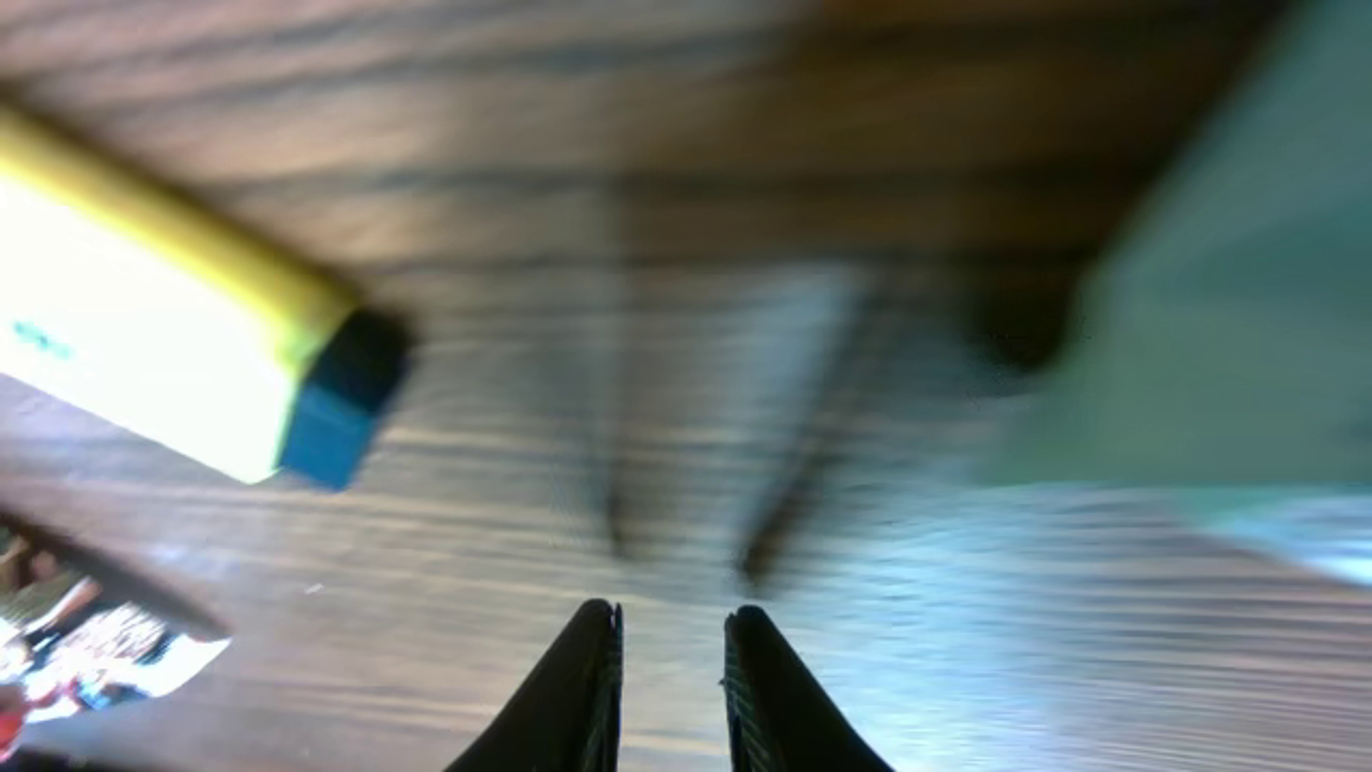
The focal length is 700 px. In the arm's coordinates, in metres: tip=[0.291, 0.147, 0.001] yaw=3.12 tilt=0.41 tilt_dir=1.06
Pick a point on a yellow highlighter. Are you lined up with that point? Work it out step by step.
Yellow highlighter: pixel (174, 329)
Going straight down, the gripper lands at: (692, 578)
Offset right in the picture ≈ -0.047 m
Offset up in the picture ≈ 0.050 m
Picture right, in the arm's axes = (cos(yaw), sin(yaw)) = (cos(3.12), sin(3.12)) = (-1.000, 0.022)
Picture up, in the arm's axes = (-sin(yaw), cos(yaw)) = (-0.022, -1.000)
Move = offset right × picture right + offset up × picture up = -0.047 × (-1.000, 0.022) + 0.050 × (-0.022, -1.000) = (0.046, -0.051) m
Target = tip + move = (0.291, 0.147) + (0.046, -0.051) = (0.337, 0.096) m
Length of the move = √(0.046² + (-0.051)²) = 0.069 m
Lined up (within 0.02 m)? 0.069 ≥ 0.02, so no
